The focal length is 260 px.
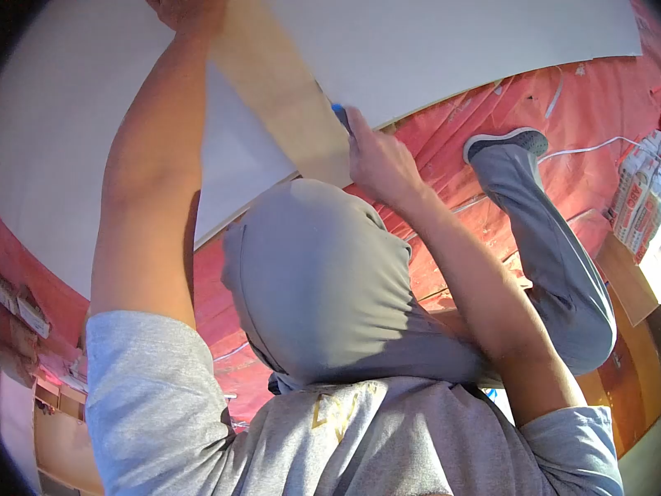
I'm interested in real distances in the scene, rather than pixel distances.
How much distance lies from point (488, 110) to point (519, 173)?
0.548ft

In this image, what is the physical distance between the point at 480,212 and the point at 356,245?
653 mm

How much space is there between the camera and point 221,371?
4.070ft

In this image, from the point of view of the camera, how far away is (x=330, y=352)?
20.3 centimetres

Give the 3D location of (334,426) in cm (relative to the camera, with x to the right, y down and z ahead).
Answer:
(0.2, 13.7, 16.2)

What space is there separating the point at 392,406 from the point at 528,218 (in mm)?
402

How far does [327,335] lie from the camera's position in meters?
0.188

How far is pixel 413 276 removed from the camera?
91.4 centimetres

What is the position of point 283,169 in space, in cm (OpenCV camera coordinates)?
(-9.6, -15.8, 49.5)

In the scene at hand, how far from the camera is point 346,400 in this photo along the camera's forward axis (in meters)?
0.184

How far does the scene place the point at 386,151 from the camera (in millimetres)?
306

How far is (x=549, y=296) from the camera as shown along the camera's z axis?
30.2 cm

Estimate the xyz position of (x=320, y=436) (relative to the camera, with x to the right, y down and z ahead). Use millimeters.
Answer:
(-9, 134, 145)

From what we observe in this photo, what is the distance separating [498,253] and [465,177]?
423 mm

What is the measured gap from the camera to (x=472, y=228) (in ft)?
2.284

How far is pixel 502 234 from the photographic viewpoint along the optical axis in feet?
2.445
